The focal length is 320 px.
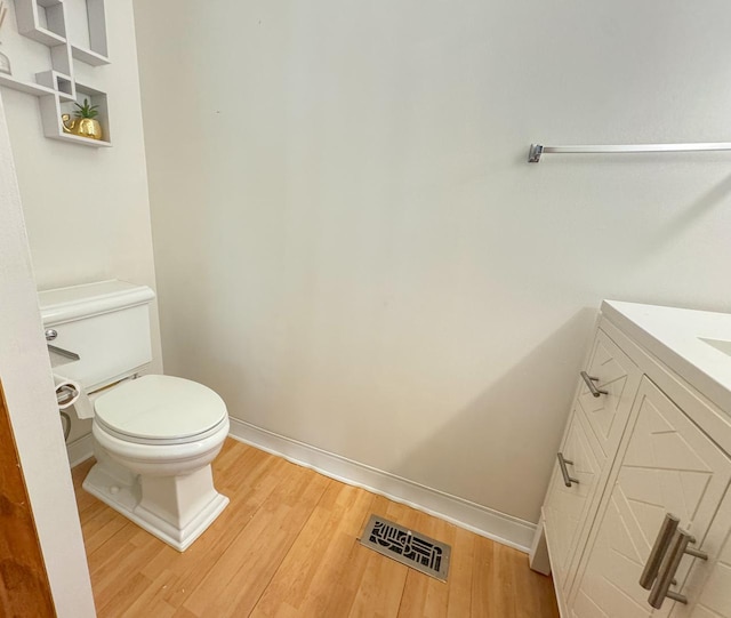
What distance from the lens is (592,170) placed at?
0.94m

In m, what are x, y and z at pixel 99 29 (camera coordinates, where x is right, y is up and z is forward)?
(-1.02, 1.08, 1.25)

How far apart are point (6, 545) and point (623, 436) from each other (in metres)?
1.10

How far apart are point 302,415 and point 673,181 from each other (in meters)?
1.55

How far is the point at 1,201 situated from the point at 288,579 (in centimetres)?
125

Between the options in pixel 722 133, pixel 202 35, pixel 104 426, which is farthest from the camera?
pixel 202 35

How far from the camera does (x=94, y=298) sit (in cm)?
122

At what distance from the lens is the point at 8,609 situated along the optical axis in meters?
0.50

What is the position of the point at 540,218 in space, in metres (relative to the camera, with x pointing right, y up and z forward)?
(0.54, 0.28, 1.01)

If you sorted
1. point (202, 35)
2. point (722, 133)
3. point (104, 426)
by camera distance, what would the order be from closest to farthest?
point (722, 133)
point (104, 426)
point (202, 35)

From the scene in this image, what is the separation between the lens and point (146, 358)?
4.70 feet

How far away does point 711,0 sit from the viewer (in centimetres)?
78

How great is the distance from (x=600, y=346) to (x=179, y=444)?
129 centimetres

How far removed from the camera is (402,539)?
124cm

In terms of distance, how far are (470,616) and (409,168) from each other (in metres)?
1.46

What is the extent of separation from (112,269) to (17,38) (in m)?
0.83

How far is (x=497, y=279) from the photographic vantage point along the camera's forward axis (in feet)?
3.58

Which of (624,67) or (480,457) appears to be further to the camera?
(480,457)

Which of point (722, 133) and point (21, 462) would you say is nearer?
point (21, 462)

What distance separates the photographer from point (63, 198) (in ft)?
4.21

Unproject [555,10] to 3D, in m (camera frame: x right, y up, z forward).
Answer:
(0.52, 0.82, 0.89)

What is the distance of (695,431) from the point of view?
0.49 metres

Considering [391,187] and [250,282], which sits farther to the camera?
[250,282]
